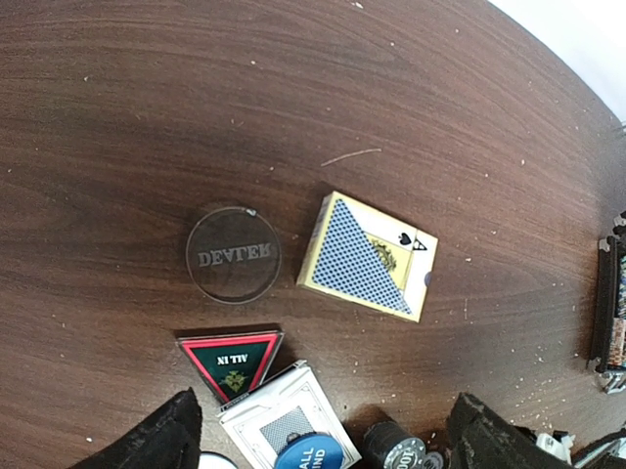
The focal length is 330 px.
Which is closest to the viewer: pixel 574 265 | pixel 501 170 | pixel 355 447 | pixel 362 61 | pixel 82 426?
pixel 82 426

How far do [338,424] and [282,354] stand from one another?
0.061 meters

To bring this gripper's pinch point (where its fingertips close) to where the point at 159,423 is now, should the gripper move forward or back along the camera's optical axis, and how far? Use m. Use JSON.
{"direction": "back", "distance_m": 0.023}

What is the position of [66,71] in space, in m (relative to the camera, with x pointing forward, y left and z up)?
(0.173, 0.192, 0.130)

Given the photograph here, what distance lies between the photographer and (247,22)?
0.748 feet

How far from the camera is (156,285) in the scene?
18.7cm

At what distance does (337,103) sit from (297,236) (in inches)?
4.50

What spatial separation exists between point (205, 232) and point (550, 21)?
612 millimetres

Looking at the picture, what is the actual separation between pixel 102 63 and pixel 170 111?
0.249 ft

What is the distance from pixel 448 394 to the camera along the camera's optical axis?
0.254 m

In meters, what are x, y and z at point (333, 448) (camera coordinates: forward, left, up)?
(0.185, -0.008, -0.133)

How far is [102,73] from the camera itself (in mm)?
183

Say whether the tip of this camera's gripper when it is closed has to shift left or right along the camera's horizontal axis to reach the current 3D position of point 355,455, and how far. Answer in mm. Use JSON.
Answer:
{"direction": "right", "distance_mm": 23}

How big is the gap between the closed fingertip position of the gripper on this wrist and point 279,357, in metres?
0.122

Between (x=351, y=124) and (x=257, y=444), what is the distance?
236mm

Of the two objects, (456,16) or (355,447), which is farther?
(456,16)

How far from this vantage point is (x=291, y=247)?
221 mm

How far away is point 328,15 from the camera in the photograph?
0.257 meters

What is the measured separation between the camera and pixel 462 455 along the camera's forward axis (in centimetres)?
7.8

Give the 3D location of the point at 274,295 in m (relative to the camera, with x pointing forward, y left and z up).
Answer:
(0.213, 0.031, -0.034)

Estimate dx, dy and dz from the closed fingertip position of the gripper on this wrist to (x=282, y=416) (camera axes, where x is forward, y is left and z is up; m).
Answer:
(0.081, 0.024, -0.048)

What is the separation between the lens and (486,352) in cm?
27.5

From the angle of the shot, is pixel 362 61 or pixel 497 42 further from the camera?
pixel 497 42

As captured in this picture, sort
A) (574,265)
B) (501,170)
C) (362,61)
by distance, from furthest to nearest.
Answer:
(574,265)
(501,170)
(362,61)

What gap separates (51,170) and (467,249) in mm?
336

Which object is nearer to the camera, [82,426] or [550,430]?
[82,426]

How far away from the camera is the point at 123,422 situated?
0.166 m
